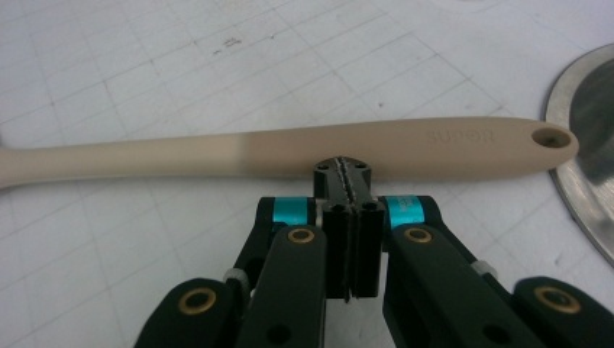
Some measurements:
Input: quick check: point (553, 209) or point (356, 295) closer to cam?
Output: point (356, 295)
Input: quick check: point (29, 264) or point (364, 15) closer to cam?
Output: point (29, 264)
Input: quick check: point (368, 118) or point (174, 144) closer to cam?
Output: point (174, 144)
